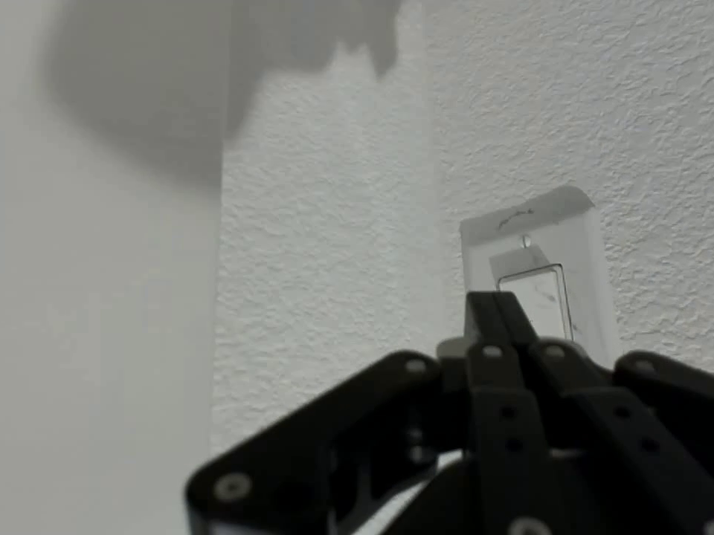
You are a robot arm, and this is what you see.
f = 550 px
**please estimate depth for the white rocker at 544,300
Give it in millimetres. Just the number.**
247

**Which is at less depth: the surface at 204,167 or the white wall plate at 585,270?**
surface at 204,167

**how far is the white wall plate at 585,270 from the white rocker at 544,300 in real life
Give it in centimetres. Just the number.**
2.3

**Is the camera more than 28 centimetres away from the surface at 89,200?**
no

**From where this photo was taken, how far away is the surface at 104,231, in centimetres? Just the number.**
17.3

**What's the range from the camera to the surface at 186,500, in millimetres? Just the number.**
82

